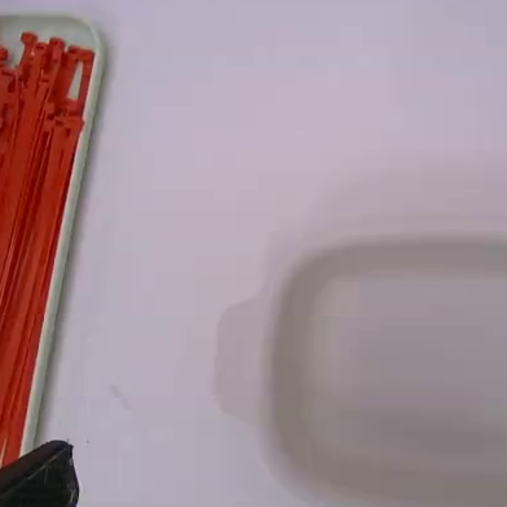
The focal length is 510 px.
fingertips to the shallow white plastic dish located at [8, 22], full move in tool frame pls 0.226 meters left, 0.082 meters up and 0.335 meters forward.
